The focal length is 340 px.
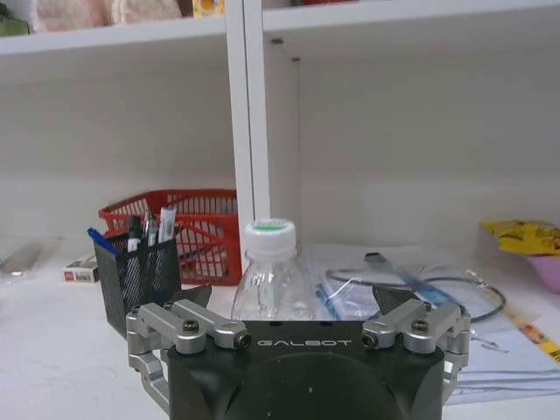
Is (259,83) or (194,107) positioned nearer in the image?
(259,83)

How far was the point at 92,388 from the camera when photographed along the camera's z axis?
1.062ft

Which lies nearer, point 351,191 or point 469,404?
point 469,404

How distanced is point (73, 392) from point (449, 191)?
1.900 feet

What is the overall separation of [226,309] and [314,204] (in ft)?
0.85

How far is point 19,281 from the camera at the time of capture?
557 mm

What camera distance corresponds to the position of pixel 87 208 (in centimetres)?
71.8

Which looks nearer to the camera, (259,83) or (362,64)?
(259,83)

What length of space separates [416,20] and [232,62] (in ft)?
0.59

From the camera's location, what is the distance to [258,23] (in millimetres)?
335

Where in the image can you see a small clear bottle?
[269,283]

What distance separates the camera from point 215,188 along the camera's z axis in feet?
2.12

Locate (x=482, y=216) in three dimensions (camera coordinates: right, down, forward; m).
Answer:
(0.345, 0.007, 0.568)

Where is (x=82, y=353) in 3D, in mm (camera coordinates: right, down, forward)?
(-214, 156, 376)

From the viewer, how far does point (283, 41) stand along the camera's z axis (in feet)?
1.26

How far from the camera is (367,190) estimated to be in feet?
1.96

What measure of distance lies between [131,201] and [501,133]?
619mm

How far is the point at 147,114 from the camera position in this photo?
24.96 inches
